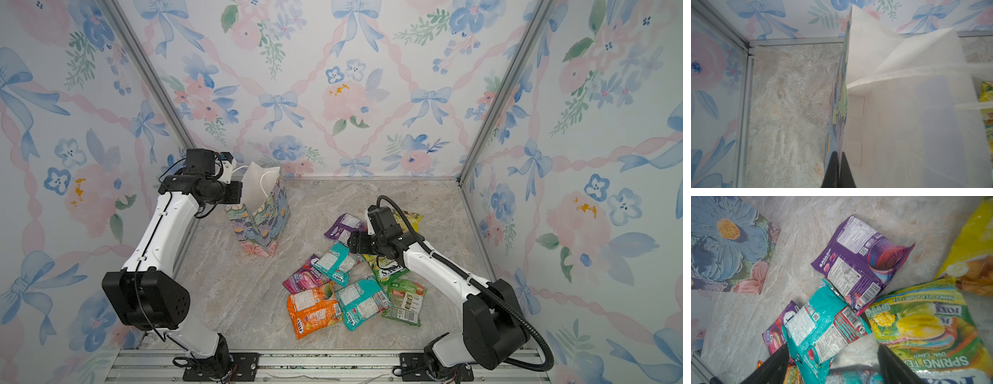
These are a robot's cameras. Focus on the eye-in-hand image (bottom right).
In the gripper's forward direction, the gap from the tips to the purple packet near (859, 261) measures 12.3 centimetres.
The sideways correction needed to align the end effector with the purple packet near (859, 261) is 4.7 centimetres to the right.
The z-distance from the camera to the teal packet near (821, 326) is 19.6 centimetres.
